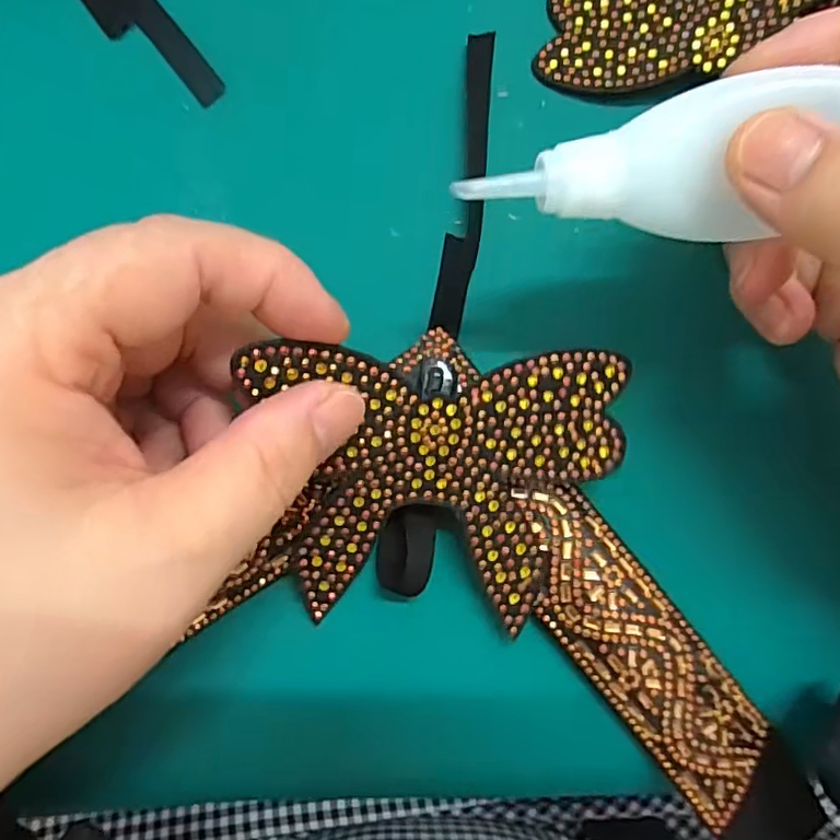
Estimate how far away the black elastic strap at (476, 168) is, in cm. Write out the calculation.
Edges: (487, 32), (449, 332)
Actual size ≈ 8.7 cm
Size in the image = √((487 - 449)² + (332 - 32)²) = 302 px
Focal length ≈ 650 px
Depth = focal length × actual size / size in the image = 650 × 8.7 / 302 = 18.7 cm
